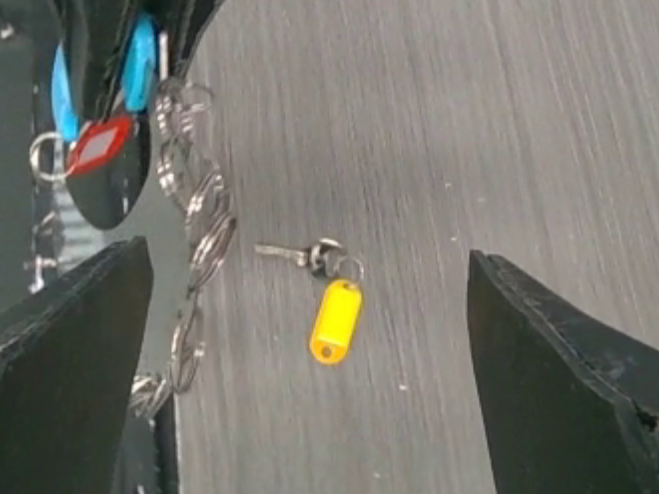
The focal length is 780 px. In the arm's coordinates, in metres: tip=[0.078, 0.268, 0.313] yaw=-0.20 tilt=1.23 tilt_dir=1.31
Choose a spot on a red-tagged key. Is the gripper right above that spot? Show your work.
Red-tagged key: pixel (96, 147)
Going straight down, the gripper lands at: (218, 394)
Gap right in the picture ≈ -0.055 m
Gap up in the picture ≈ 0.068 m
Picture right, in the arm's axes = (cos(yaw), sin(yaw)) = (cos(-0.20), sin(-0.20)) = (0.980, -0.199)
Picture up, in the arm's axes = (-sin(yaw), cos(yaw)) = (0.199, 0.980)
Move = gap right · picture right + gap up · picture up = -0.055 · (0.980, -0.199) + 0.068 · (0.199, 0.980) = (-0.040, 0.078) m
Target = tip + move = (0.078, 0.268) + (-0.040, 0.078) = (0.038, 0.346) m
Distance to move = √((-0.040)² + 0.078²) = 0.088 m
Lined up (within 0.02 m)? 0.088 ≥ 0.02, so no
